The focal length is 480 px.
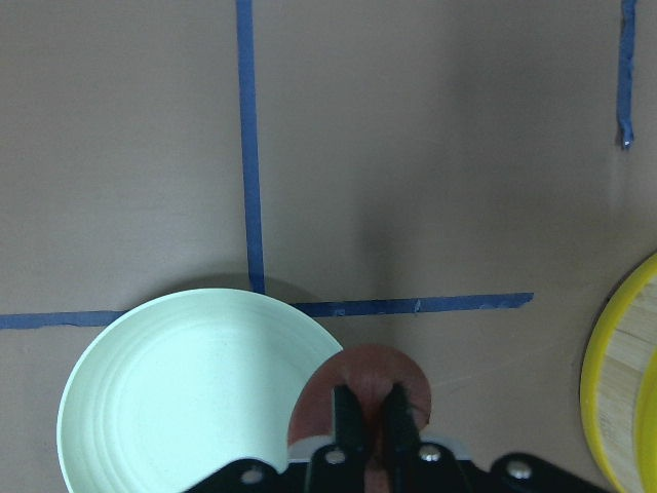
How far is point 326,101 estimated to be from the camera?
30.4cm

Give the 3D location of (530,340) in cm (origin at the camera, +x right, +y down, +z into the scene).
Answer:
(13.7, 6.3, 32.8)

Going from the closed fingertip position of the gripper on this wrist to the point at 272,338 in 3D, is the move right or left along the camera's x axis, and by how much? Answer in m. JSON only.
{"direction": "left", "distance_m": 0.051}

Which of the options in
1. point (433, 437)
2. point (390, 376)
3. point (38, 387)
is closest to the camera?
point (433, 437)

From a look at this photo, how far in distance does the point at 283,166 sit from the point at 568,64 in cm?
19.5

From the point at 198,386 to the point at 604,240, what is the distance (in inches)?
11.42

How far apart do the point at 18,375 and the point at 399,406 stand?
293 millimetres

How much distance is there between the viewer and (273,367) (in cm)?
31.8

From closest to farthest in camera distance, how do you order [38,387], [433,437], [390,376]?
[433,437]
[390,376]
[38,387]

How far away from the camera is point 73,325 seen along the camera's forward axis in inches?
12.49

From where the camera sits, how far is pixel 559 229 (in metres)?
0.319

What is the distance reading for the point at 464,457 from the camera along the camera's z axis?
4.74 inches

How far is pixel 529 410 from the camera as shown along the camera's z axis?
33.4cm

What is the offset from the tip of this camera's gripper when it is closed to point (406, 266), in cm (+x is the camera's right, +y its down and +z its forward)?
(3.8, -4.5, 15.9)

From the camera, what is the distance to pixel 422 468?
0.110 meters

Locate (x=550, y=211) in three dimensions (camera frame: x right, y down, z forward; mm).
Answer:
(146, -25, 317)

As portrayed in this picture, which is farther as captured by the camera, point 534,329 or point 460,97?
point 534,329

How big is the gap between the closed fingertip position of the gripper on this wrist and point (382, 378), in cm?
1.9

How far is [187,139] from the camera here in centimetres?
30.4

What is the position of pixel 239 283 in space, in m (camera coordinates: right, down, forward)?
(-0.061, 0.024, 0.317)

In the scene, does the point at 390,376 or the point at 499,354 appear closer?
the point at 390,376

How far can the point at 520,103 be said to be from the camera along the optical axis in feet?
1.011

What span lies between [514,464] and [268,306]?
205 mm

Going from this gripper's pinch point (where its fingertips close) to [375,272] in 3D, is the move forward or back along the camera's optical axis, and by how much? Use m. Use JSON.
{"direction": "forward", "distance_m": 0.159}

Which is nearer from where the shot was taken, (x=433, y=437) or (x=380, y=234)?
(x=433, y=437)

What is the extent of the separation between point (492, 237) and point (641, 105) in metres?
0.129

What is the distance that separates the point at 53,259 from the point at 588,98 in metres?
0.364
